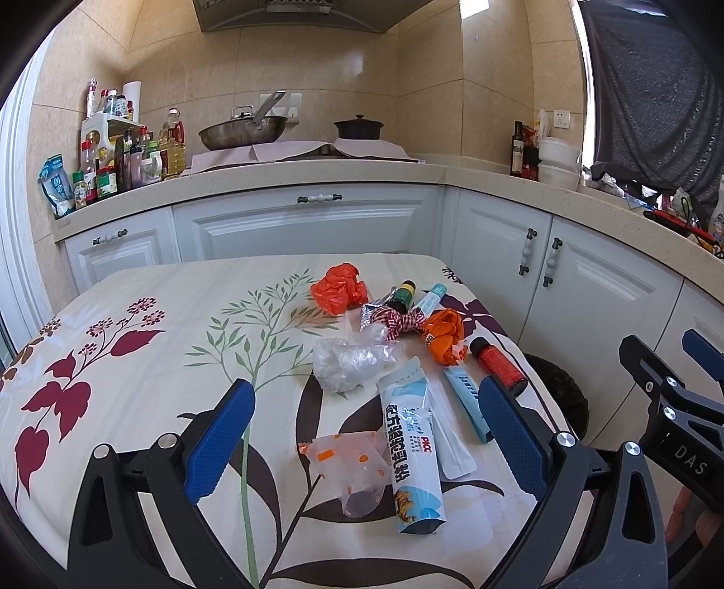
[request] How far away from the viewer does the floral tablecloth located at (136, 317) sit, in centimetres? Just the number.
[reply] 29.8
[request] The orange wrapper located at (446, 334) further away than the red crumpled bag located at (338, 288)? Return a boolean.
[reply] False
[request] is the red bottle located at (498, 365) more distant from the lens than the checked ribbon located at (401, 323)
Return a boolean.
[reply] False
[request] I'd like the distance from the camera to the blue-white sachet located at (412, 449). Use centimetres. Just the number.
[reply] 14.6
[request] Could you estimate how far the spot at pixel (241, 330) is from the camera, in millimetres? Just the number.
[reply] 286
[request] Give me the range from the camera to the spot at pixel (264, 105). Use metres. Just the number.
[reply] 0.548
